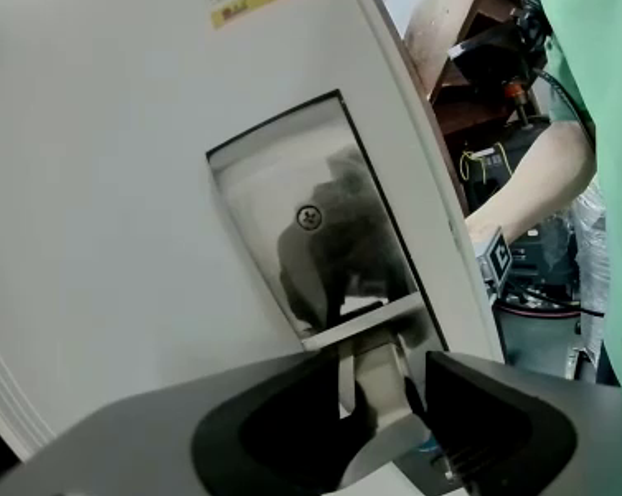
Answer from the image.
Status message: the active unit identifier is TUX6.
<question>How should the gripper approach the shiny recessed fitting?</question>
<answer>Slowly and gently, avoiding scratches.</answer>
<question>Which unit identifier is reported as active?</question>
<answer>TUX6.</answer>
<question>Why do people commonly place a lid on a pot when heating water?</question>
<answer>A lid traps heat, so the water boils sooner and less energy is used.</answer>
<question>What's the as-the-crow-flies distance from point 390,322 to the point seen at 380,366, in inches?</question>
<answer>0.7</answer>
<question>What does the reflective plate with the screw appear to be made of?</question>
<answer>Polished metal.</answer>
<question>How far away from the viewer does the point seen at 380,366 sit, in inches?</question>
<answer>3.6</answer>
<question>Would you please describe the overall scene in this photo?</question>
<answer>A dark gripper reaches towards a reflective recessed plate set into a pale, smooth panel. On the right, a person in green stands with an arm extended, near a cluttered area containing dark equipment and cables. Part of a yellow sticker is visible at the top of the panel.</answer>
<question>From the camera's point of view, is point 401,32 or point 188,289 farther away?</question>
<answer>point 401,32</answer>
